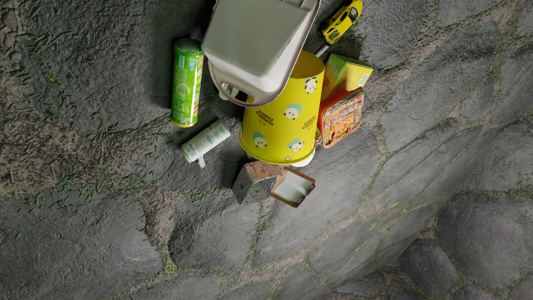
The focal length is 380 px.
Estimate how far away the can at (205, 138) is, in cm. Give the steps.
Edge pixels: (184, 157), (226, 127)
Physical span across the line of sight ≈ 15.1 cm
Span in the image = sqrt((226 - 184)^2 + (157 - 127)^2) = 52 px
Distance = focal length * physical span / span in the image = 380 * 15.1 / 52 = 110.3 cm
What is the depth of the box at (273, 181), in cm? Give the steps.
Edge pixels: (234, 182), (315, 185)
Physical span across the line of sight ≈ 29.0 cm
Span in the image = sqrt((315 - 234)^2 + (185 - 182)^2) = 81 px
Distance = focal length * physical span / span in the image = 380 * 29.0 / 81 = 136.0 cm
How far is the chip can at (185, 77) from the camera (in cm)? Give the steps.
Edge pixels: (189, 37), (185, 127)
Physical span across the line of sight ≈ 21.8 cm
Span in the image = sqrt((189 - 185)^2 + (127 - 37)^2) = 90 px
Distance = focal length * physical span / span in the image = 380 * 21.8 / 90 = 92.0 cm
